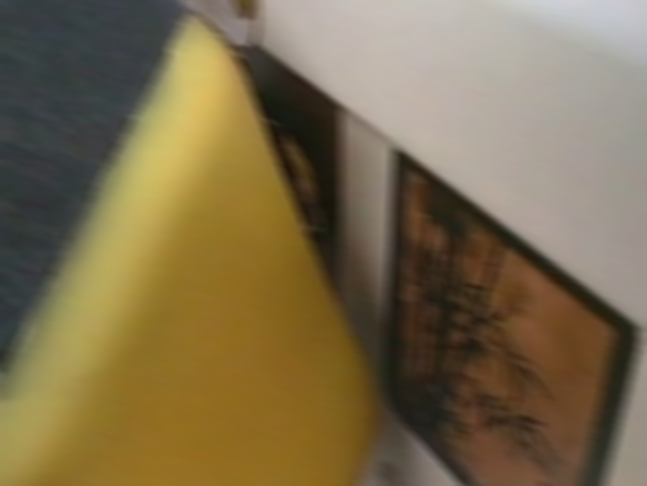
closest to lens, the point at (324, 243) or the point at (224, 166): the point at (224, 166)
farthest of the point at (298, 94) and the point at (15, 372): the point at (298, 94)
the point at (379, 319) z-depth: 8.3 centimetres
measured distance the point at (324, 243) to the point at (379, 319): 1.0 centimetres
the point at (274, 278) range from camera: 6.8 centimetres
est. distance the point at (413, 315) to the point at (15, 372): 3.5 centimetres
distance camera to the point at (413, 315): 7.7 centimetres
